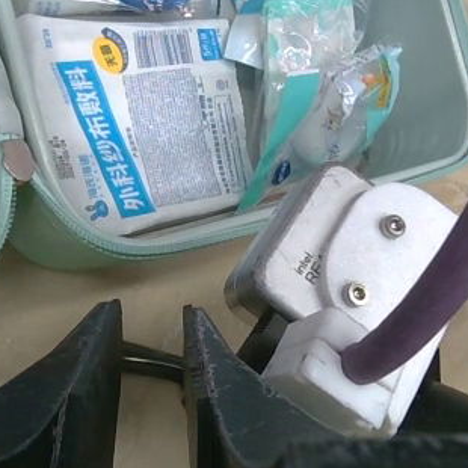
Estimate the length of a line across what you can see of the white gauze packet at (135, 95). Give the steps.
Real size ~ 9.1 cm
Edge pixels: (123, 23), (159, 225)
Size in the image = sqrt((159 - 123)**2 + (225 - 23)**2) = 205 px
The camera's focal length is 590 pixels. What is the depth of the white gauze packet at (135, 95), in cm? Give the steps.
Distance from the camera = focal length * real size / size in the image = 590 * 9.1 / 205 = 26.2 cm
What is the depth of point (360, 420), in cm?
10.6
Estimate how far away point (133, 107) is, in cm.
26.2
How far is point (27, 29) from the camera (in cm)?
24.3
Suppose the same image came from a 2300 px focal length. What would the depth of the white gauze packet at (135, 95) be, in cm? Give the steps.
Distance from the camera = focal length * real size / size in the image = 2300 * 9.1 / 205 = 102.1 cm
